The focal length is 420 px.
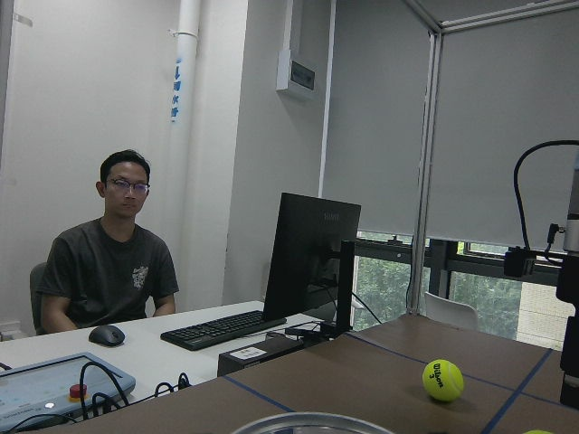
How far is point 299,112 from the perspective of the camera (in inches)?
110.12

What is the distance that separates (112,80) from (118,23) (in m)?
0.31

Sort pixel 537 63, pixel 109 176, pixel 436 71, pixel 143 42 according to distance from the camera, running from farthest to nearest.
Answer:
pixel 143 42
pixel 537 63
pixel 109 176
pixel 436 71

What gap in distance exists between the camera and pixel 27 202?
2059 mm

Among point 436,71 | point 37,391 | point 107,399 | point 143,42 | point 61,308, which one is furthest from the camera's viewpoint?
point 143,42

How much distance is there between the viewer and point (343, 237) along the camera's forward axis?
51.41 inches

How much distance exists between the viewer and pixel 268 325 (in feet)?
4.57

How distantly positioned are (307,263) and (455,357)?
421 millimetres

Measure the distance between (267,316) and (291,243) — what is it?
0.19 metres

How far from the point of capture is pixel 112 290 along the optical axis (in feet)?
5.12

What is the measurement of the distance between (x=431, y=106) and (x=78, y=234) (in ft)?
4.28

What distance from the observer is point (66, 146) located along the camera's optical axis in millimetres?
2174

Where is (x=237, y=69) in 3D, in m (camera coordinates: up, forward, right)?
(0.843, 2.365, -0.293)

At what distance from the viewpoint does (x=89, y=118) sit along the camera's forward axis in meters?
2.25

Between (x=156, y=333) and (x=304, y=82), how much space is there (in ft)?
6.45

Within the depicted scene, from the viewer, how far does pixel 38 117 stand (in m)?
2.07

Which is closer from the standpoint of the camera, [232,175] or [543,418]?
[543,418]

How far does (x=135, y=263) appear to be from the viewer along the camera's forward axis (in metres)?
1.64

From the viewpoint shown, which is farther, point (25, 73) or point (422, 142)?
point (25, 73)

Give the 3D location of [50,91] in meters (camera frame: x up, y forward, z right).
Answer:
(0.637, 2.097, -1.199)

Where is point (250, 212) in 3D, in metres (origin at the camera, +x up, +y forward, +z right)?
(0.040, 2.482, -0.233)

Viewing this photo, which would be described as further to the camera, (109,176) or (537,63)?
(537,63)

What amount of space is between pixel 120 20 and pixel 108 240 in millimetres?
1430
